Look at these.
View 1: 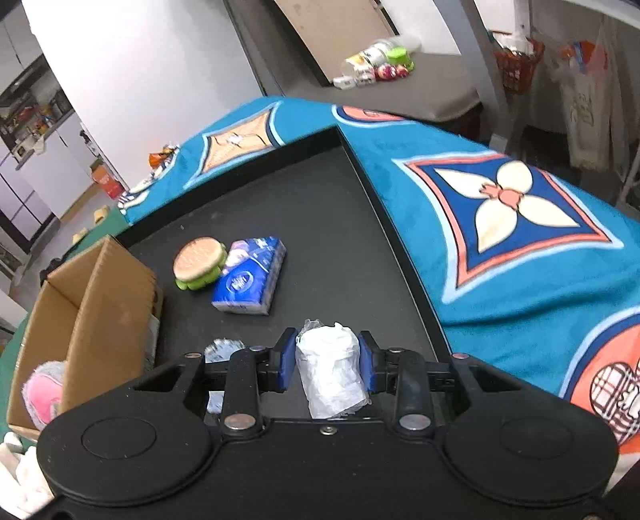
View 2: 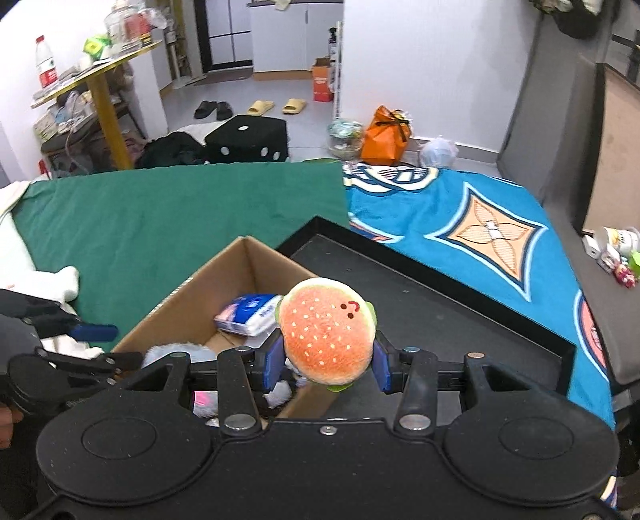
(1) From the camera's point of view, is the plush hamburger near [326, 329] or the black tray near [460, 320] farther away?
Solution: black tray
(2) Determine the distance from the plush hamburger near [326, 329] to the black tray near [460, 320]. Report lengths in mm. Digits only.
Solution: 278
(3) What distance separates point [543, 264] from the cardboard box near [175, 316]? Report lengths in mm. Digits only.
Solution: 517
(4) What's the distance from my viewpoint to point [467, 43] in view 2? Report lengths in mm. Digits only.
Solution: 970
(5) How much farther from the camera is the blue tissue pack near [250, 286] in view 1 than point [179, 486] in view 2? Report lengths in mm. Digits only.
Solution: 208
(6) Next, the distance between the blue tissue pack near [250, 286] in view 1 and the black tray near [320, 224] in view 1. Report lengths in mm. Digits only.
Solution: 95
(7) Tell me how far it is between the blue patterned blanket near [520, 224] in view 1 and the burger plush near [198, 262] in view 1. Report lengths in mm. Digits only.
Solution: 303
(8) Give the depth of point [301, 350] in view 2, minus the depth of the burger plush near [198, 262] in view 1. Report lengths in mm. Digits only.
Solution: -149
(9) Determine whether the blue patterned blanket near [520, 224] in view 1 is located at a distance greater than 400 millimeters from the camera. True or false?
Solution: false
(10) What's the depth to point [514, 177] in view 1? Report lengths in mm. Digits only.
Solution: 255
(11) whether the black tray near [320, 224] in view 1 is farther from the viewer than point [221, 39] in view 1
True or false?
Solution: false
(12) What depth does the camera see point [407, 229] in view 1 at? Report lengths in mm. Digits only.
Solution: 258
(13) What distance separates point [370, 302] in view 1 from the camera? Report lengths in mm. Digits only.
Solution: 228
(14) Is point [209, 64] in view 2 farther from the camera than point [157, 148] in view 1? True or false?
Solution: true
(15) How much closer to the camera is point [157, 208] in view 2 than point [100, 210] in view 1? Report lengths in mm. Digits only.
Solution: 1041
